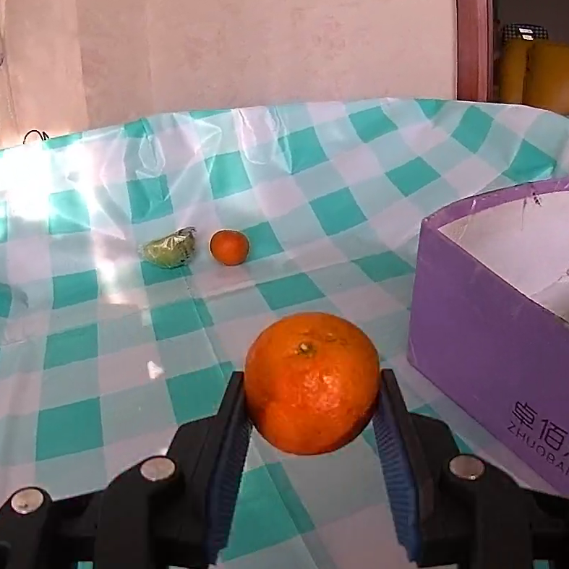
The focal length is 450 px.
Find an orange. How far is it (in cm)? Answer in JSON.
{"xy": [310, 369], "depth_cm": 10.0}
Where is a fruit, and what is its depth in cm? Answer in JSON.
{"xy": [230, 245], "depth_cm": 48.8}
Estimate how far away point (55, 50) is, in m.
0.830
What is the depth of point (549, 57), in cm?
119.9
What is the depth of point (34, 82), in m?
0.900
